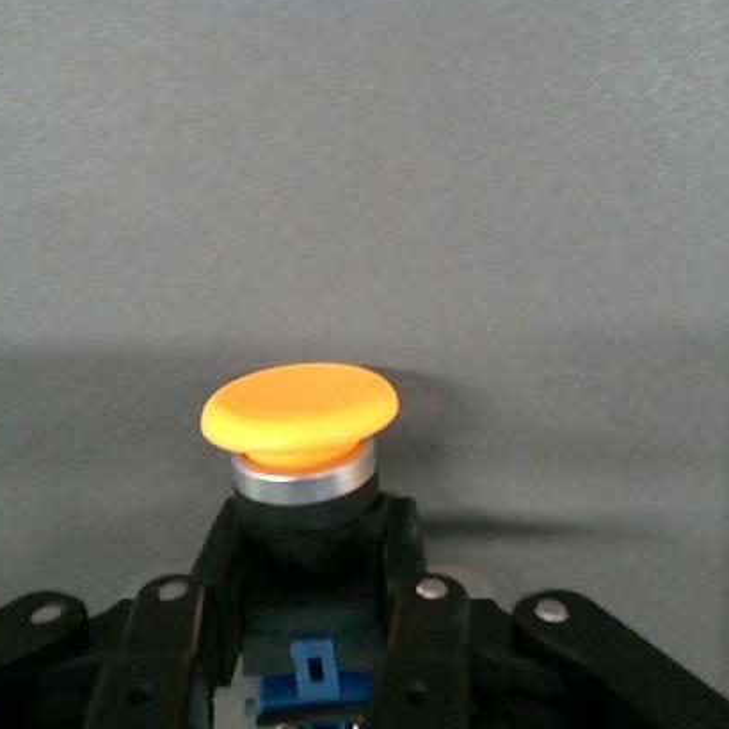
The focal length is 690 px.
How wide is the yellow button at (296, 418), so I know how far to open the claw?

roughly 1.5 in

camera to the yellow button at (296, 418) distance pls

roughly 5.2 in

